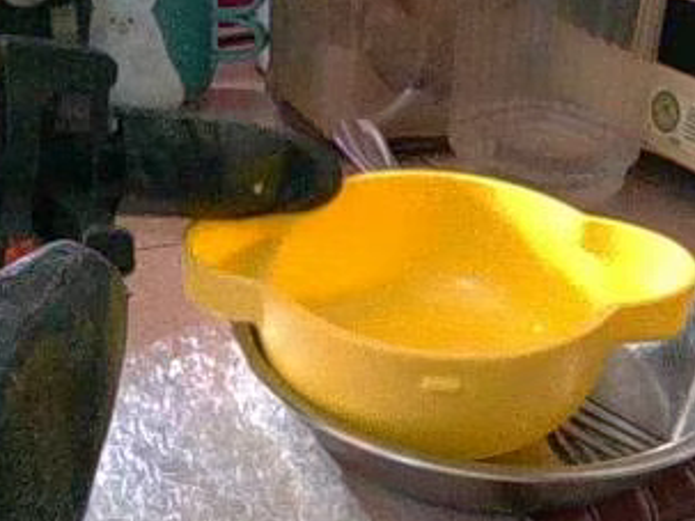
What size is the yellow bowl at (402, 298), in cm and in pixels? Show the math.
True span ≈ 12.1 cm
Endpoints: (188, 235), (604, 358)
Apparent span = √((604 − 188)² + (358 − 235)²) = 434 px
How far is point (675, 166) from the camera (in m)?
0.476
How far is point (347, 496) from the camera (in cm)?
23.8
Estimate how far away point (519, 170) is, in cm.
44.1
